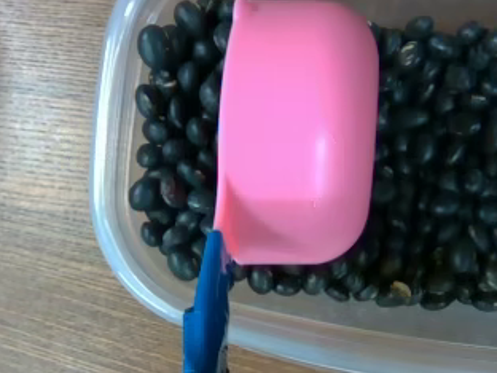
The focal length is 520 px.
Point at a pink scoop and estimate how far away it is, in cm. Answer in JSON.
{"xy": [297, 142], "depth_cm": 12.1}
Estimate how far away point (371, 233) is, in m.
0.17
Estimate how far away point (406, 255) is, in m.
0.17
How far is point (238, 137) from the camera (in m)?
0.12
